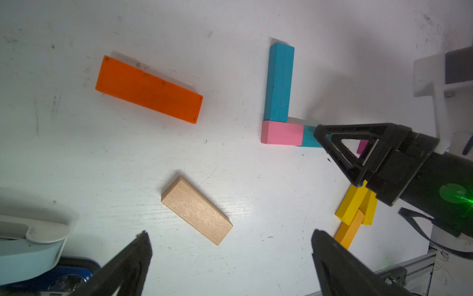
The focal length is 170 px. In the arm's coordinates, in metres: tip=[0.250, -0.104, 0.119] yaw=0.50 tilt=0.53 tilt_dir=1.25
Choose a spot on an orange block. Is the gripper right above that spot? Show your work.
Orange block: pixel (122, 80)
Spot straight below the gripper: (197, 179)
Error right in the image ≈ -0.067 m
Error up in the image ≈ 0.098 m
Image right, in the arm's axes = (cos(yaw), sin(yaw)) = (cos(0.50), sin(0.50)) = (0.878, 0.479)
Image up, in the arm's axes = (-sin(yaw), cos(yaw)) = (-0.479, 0.878)
Move = error right * image right + error up * image up = -0.067 * (0.878, 0.479) + 0.098 * (-0.479, 0.878) = (-0.106, 0.054) m
Target = tip + move = (0.250, -0.104) + (-0.106, 0.054) = (0.144, -0.050) m
Length of the move = sqrt((-0.106)^2 + 0.054^2) = 0.119 m
Lined up (within 0.02 m)? 0.119 >= 0.02, so no
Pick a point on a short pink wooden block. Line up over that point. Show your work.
Short pink wooden block: pixel (278, 133)
Spot straight below the gripper: (197, 179)
Error right in the image ≈ 0.104 m
Error up in the image ≈ 0.050 m
Image right, in the arm's axes = (cos(yaw), sin(yaw)) = (cos(0.50), sin(0.50)) = (0.878, 0.479)
Image up, in the arm's axes = (-sin(yaw), cos(yaw)) = (-0.479, 0.878)
Move = error right * image right + error up * image up = 0.104 * (0.878, 0.479) + 0.050 * (-0.479, 0.878) = (0.067, 0.094) m
Target = tip + move = (0.250, -0.104) + (0.067, 0.094) = (0.317, -0.010) m
Length of the move = sqrt(0.067^2 + 0.094^2) = 0.115 m
Lined up before the move (within 0.02 m)? 0.115 >= 0.02, so no
